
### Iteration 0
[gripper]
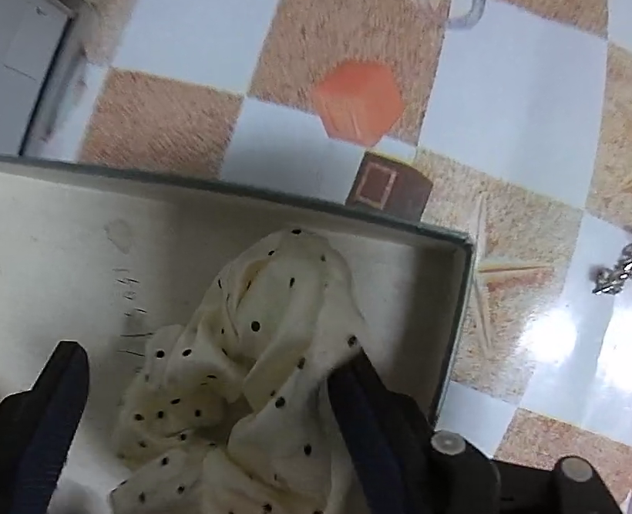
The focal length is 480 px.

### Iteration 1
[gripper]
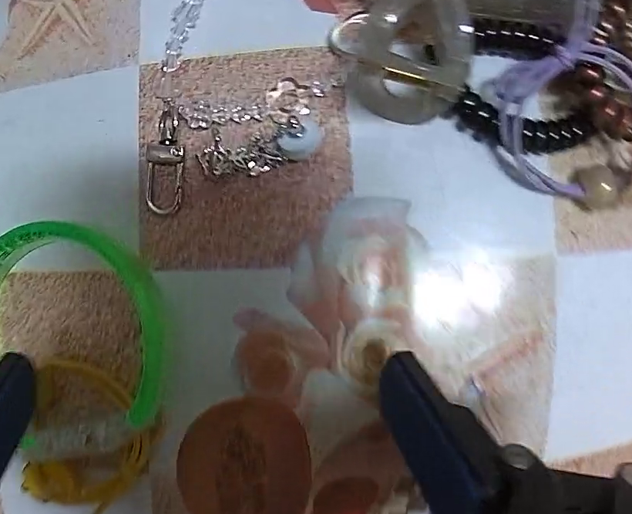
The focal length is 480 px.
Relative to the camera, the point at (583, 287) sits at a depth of 136 mm.
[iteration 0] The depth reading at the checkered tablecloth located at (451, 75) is 152 mm.
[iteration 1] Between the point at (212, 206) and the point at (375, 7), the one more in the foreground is the point at (375, 7).
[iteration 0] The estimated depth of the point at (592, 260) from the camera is 142 mm.
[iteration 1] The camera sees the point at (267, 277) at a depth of 136 mm.
